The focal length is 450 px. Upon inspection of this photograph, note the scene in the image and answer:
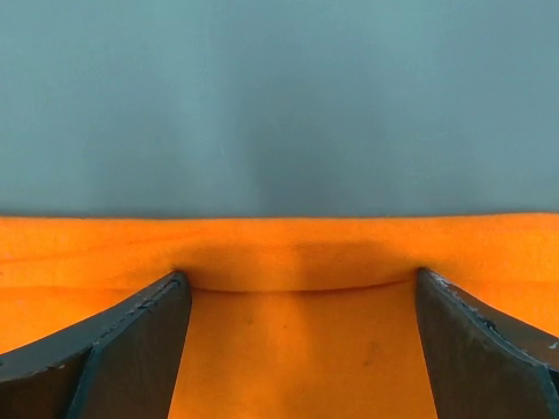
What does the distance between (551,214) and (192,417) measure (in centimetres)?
13.7

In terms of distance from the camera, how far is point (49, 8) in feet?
0.549

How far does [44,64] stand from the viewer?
0.165 metres

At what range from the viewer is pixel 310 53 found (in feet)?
0.521

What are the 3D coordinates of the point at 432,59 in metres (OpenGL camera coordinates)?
(0.053, 0.052, -0.156)

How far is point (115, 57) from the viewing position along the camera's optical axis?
16.4cm

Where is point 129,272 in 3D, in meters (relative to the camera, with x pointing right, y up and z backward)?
(-0.050, -0.021, -0.153)

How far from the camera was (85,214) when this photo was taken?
0.158m

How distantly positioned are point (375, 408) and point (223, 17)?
0.143 m

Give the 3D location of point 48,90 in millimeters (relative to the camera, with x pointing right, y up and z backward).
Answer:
(-82, 42, -164)

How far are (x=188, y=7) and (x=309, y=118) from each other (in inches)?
2.35

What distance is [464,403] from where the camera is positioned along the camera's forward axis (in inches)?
3.94

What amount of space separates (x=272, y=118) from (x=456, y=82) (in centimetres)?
6.5

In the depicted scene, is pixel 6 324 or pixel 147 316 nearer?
pixel 147 316

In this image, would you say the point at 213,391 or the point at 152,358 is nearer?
the point at 152,358

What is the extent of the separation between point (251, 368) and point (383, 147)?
86 millimetres

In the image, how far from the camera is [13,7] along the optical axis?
0.168 meters

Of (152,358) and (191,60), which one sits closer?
(152,358)

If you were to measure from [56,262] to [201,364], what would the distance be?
61mm

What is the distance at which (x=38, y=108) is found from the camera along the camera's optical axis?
163mm

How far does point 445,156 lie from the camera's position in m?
0.152
